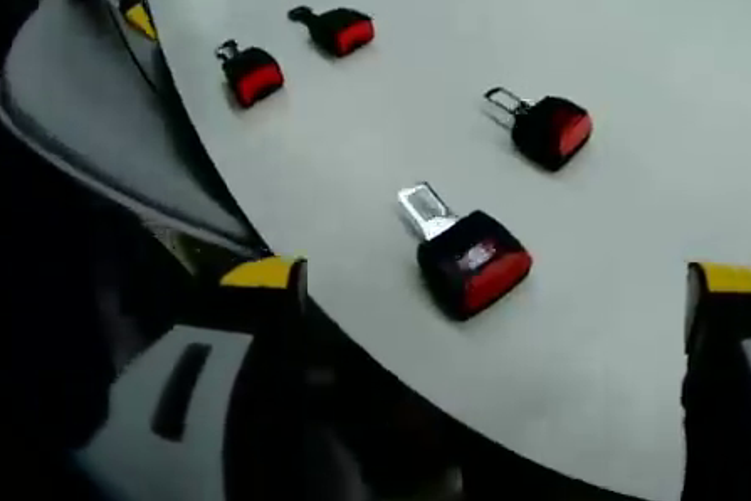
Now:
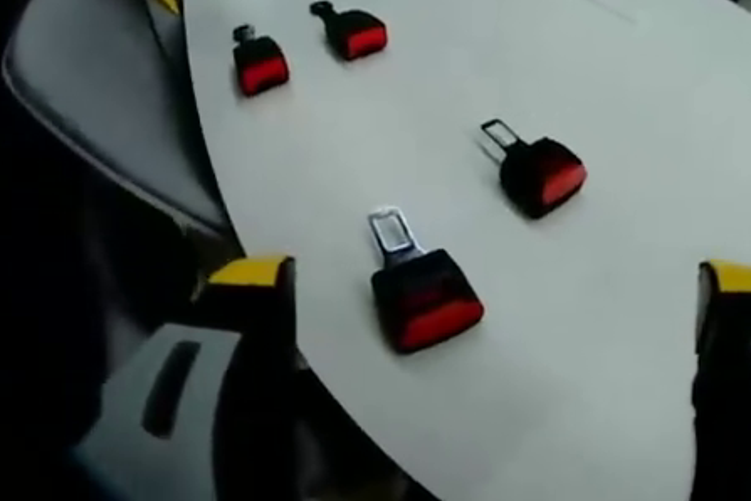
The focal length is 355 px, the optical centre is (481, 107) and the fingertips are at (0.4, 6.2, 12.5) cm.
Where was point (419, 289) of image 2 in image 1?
[466, 252]
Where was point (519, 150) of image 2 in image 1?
[526, 112]
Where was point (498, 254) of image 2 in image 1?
[526, 208]
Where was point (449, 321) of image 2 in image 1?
[502, 278]
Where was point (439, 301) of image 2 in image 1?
[488, 260]
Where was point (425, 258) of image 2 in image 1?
[465, 220]
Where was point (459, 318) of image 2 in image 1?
[511, 273]
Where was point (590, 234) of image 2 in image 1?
[607, 177]
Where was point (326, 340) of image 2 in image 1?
[381, 321]
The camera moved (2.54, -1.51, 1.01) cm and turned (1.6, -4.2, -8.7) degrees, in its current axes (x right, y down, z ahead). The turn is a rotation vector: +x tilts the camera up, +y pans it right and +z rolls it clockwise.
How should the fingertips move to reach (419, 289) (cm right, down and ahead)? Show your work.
Match in image 1: (466, 252)
Lens distortion: too large to triangulate
Depth by eye ≈ 16.4 cm
Right of the camera ≈ -3.2 cm
Down from the camera ≈ 9.4 cm
From the fingertips = (right, down, depth) - fingertips = (-3.2, 9.4, 16.4) - (0.4, 6.2, 12.5) = (-3.6, 3.2, 3.9) cm
Between the fingers? no
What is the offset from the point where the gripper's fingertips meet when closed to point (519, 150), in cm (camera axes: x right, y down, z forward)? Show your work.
Match in image 1: (526, 112)
Lens distortion: small
Without the rotation = (526, 112) rotated by (-1.6, 4.2, 8.7) degrees = (551, 131)
Disparity in x = 551 - 519 = 32 px
Pixels from centre = 551 - 481 = 70 px
Depth = (focal length * move right - pixels from centre * move ahead) / disparity = (355 * 2.54 - 70 * 1.01) / 32 = (901.7 - 70.7) / 32 = 831 / 32 = 26.0 cm
Right of the camera = (x - centre x) * depth / focal length = (519 - 481) * 26.0 / 355 = 2.8 cm
Down from the camera = (y - centre y) * depth / focal length = (150 - 107) * 26.0 / 355 = 3.1 cm
From the fingertips = (right, down, depth) - fingertips = (2.8, 3.1, 26.0) - (0.4, 6.2, 12.5) = (2.4, -3.1, 13.5) cm
Between the fingers? no
